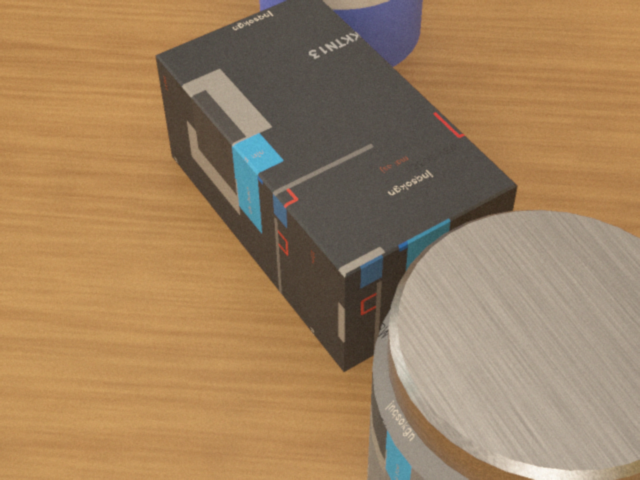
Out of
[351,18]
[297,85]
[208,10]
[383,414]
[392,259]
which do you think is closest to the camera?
[383,414]

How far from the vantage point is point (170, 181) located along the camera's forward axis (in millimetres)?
463

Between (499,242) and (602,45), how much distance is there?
26.6cm

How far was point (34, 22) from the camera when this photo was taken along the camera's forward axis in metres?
0.530

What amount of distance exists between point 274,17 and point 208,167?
0.217 ft

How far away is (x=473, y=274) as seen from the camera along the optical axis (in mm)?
274

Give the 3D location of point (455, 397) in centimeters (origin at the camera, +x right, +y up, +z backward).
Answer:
(3.1, -3.6, -25.1)

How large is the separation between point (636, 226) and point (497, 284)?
0.632ft

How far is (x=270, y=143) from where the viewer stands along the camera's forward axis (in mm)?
395

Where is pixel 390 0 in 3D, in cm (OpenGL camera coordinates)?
(3.0, 10.3, -47.5)

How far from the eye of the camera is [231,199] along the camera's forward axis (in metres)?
0.425

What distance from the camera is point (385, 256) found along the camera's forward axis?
0.363 meters

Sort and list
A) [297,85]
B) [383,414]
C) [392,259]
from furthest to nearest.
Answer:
[297,85] → [392,259] → [383,414]

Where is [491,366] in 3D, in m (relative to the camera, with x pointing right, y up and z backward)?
(0.040, -0.029, -0.256)

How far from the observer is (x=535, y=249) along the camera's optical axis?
0.279 meters

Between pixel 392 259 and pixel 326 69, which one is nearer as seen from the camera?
pixel 392 259

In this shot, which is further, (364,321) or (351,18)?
(351,18)

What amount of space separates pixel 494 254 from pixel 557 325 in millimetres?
25

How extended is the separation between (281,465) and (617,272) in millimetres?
152

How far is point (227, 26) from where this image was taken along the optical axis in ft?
1.433

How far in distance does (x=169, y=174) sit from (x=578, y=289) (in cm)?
23.6

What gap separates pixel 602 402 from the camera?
25.0 centimetres

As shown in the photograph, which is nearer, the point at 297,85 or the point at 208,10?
the point at 297,85
